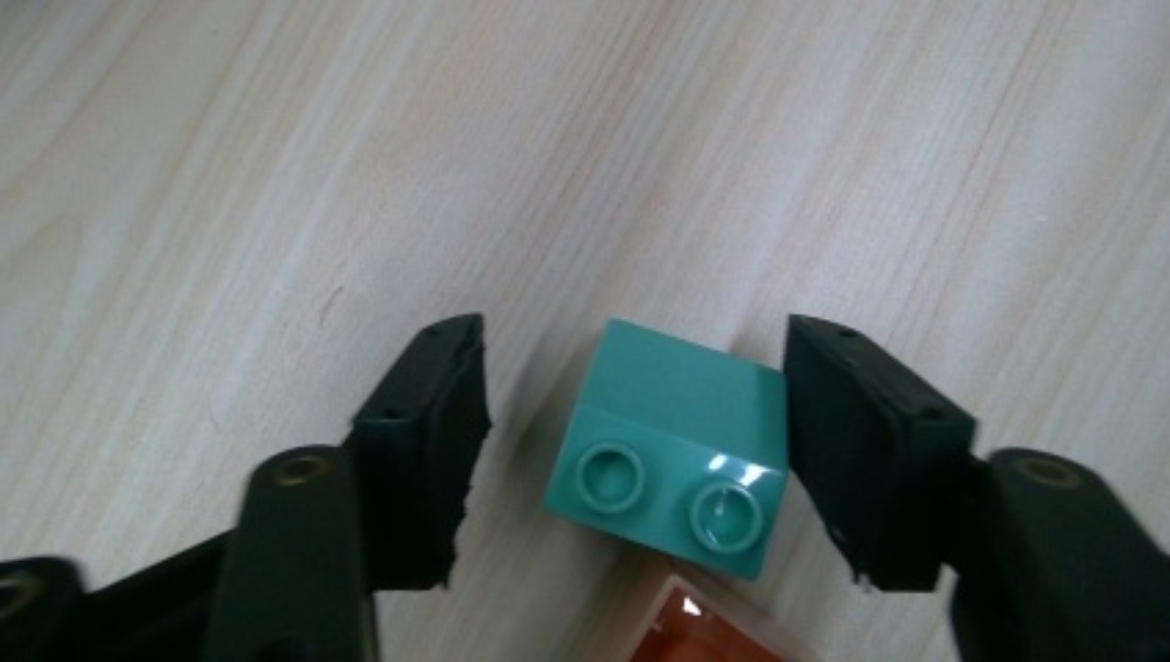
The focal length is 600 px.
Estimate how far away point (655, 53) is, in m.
0.125
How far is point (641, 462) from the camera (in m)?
0.082
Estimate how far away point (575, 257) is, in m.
0.120
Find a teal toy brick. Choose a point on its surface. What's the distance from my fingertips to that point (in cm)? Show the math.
Where the fingertips would meet: pixel (635, 370), depth ≈ 11.4 cm
Teal toy brick: pixel (671, 462), depth ≈ 8.2 cm
Forward = object depth − fingertip depth = 8.2 − 11.4 = -3.2 cm
Right of the fingertips ≈ 0.2 cm
Down from the fingertips ≈ 1.1 cm
Straight-line distance = √(forward² + right² + down²) = √((-3.2)² + 0.2² + 1.1²) = 3.4 cm
